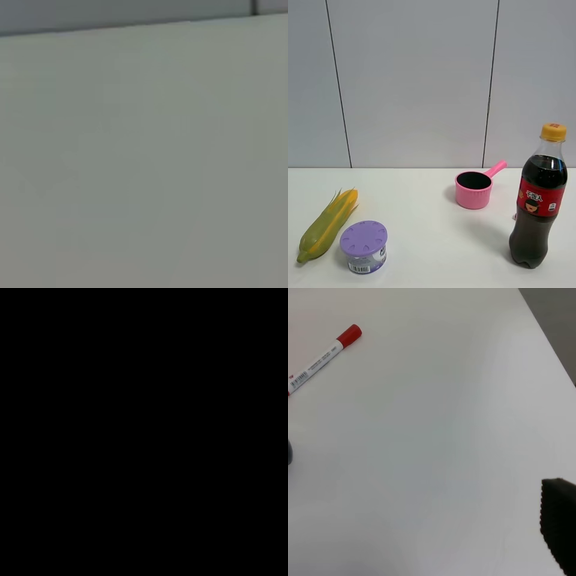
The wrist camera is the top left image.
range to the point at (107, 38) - 28 in
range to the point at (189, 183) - 24 in
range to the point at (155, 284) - 22 in
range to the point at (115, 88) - 26 in
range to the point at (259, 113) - 25 in
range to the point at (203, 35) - 27 in
